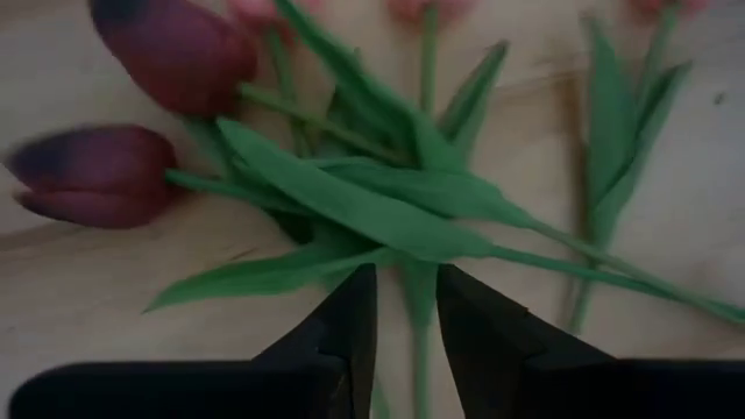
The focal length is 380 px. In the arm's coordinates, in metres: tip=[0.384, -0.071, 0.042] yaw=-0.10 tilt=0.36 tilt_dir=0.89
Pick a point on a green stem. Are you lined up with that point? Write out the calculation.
Green stem: pixel (416, 305)
Going straight down, the gripper lands at: (385, 260)
Offset right in the picture ≈ 0.013 m
Offset up in the picture ≈ -0.020 m
Picture right, in the arm's axes = (cos(yaw), sin(yaw)) = (cos(-0.10), sin(-0.10)) = (0.995, -0.100)
Picture up, in the arm's axes = (-sin(yaw), cos(yaw)) = (0.100, 0.995)
Move = offset right · picture right + offset up · picture up = 0.013 · (0.995, -0.100) + (-0.020) · (0.100, 0.995) = (0.011, -0.021) m
Goal = tip + move = (0.384, -0.071) + (0.011, -0.021) = (0.395, -0.092) m
Length of the move = √(0.011² + (-0.021)²) = 0.024 m
Lined up (within 0.02 m)? 0.024 ≥ 0.02, so no
